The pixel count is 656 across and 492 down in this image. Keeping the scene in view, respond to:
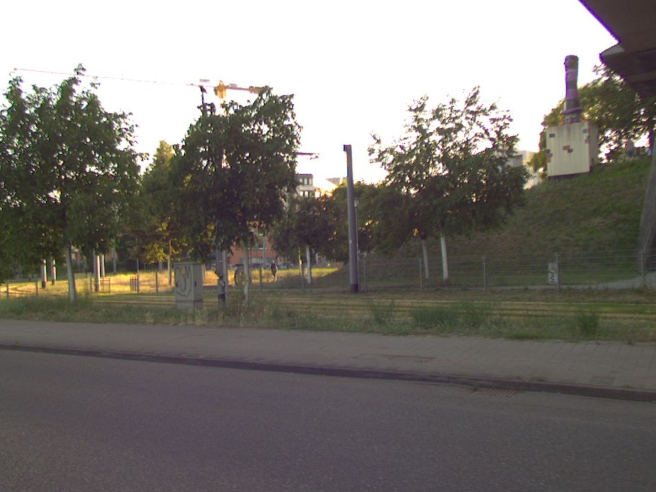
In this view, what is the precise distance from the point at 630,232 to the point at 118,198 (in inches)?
1031

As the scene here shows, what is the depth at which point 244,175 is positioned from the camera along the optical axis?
16.4m

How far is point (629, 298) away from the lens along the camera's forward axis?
21802 mm

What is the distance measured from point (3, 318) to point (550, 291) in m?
18.5

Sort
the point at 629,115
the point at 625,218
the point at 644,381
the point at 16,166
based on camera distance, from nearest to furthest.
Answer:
1. the point at 644,381
2. the point at 16,166
3. the point at 625,218
4. the point at 629,115

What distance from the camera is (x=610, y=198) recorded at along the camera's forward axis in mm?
37761

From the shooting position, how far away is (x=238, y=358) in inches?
418

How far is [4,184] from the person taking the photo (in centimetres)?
2080

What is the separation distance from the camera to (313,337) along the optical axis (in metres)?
13.0

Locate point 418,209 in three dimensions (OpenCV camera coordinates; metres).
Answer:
(4.13, -1.64, 31.16)

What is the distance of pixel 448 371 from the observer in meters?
9.17

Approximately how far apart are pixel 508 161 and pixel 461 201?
10.3 ft

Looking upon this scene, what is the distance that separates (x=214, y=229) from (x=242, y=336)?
4503 millimetres

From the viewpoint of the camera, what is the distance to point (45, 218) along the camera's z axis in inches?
777

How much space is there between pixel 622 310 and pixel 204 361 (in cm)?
1307

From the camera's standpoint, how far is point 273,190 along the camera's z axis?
1761cm

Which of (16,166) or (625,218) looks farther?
(625,218)

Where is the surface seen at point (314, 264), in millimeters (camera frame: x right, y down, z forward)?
(-775, 963, 35480)

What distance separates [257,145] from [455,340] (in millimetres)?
7894

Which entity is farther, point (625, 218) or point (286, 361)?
point (625, 218)

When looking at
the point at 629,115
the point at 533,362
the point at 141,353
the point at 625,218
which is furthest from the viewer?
the point at 629,115

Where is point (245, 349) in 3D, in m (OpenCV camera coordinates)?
(-1.50, 1.81, 11.61)

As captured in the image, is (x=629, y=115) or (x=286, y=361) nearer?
(x=286, y=361)
